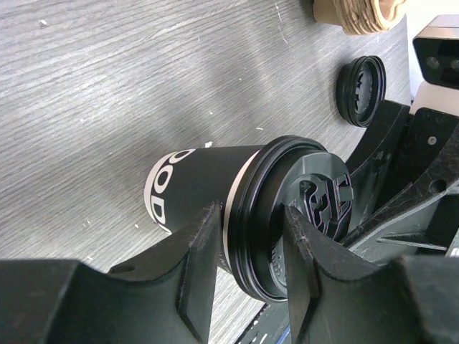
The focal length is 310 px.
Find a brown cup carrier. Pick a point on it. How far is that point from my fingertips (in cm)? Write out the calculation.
Where the fingertips would meet: pixel (249, 211), depth ≈ 14.9 cm
Brown cup carrier: pixel (365, 17), depth ≈ 28.9 cm
Forward = object depth - fingertip depth = 28.9 - 14.9 = 14.0 cm
Right of the fingertips ≈ 10.7 cm
Down from the fingertips ≈ -16.5 cm
Straight-line distance = √(forward² + right² + down²) = √(14.0² + 10.7² + (-16.5)²) = 24.1 cm
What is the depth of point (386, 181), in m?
0.21
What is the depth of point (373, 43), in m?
0.47
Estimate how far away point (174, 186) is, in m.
0.19
